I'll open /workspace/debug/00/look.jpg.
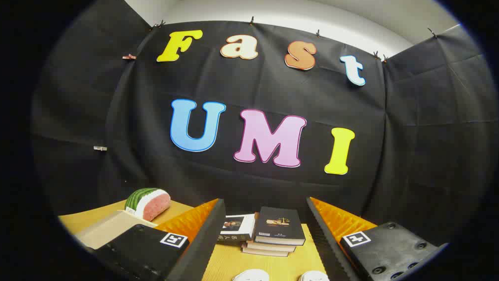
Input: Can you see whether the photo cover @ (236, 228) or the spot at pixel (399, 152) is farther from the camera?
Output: The spot at pixel (399, 152)
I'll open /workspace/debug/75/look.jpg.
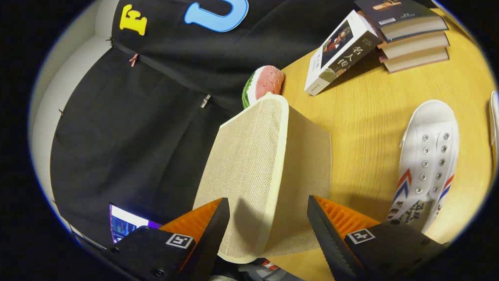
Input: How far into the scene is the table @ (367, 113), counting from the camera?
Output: 24.7cm
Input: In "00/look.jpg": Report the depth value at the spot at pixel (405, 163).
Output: 68.7cm
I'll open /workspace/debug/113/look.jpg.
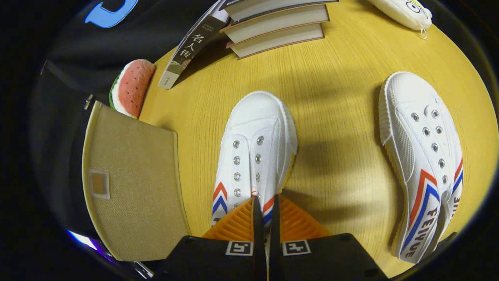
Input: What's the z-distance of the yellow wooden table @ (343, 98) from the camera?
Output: 16.4cm
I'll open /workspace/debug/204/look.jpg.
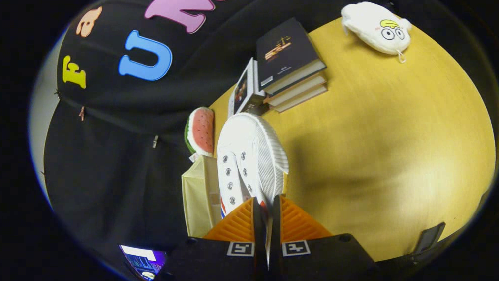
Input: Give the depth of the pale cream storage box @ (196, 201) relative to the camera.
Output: 48.9cm
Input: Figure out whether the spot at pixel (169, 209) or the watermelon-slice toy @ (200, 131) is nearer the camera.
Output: The watermelon-slice toy @ (200, 131)
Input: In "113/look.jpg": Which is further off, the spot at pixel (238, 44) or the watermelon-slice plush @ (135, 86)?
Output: The watermelon-slice plush @ (135, 86)
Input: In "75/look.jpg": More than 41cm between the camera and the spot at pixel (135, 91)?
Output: Yes
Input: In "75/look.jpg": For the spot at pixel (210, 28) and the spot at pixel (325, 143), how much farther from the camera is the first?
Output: 33.3cm
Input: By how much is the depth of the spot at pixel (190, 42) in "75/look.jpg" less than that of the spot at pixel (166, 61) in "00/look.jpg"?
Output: 17.0cm
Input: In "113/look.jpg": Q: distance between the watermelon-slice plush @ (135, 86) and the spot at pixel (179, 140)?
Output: 34.1cm
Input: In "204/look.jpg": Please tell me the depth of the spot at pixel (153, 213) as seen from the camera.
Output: 88.4cm
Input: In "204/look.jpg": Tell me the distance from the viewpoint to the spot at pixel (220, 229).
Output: 9.1cm
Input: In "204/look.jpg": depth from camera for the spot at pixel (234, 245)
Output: 6.8cm
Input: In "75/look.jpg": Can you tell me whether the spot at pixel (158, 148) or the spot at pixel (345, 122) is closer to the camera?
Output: The spot at pixel (345, 122)
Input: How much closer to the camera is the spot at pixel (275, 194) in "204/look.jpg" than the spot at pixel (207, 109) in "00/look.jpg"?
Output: 74.4cm
